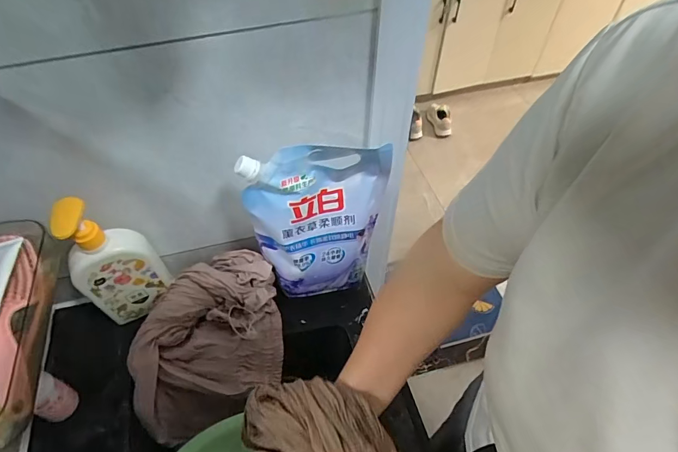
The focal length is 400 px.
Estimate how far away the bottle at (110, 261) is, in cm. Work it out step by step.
Edges: (51, 207), (158, 296)
Actual size ≈ 18.5 cm
Size in the image = √((158 - 51)² + (296 - 207)²) = 139 px
Depth = focal length × actual size / size in the image = 400 × 18.5 / 139 = 53.2 cm
